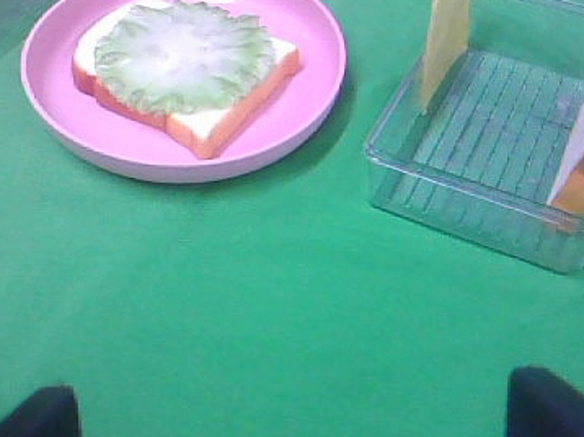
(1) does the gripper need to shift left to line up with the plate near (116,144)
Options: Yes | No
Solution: Yes
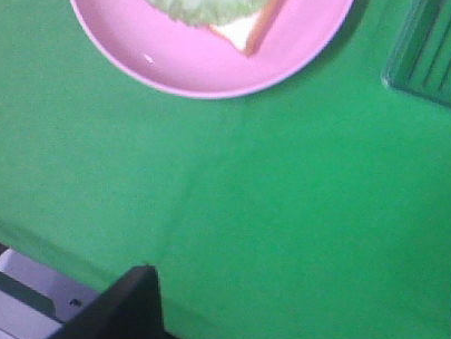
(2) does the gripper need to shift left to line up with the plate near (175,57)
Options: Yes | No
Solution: Yes
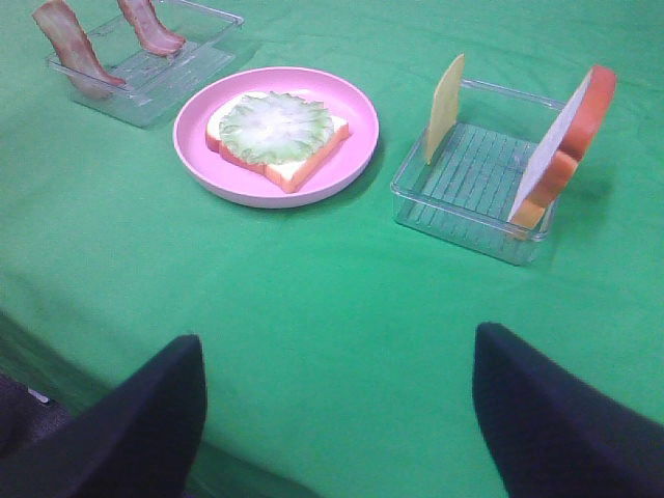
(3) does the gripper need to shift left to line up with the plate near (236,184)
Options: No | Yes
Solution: Yes
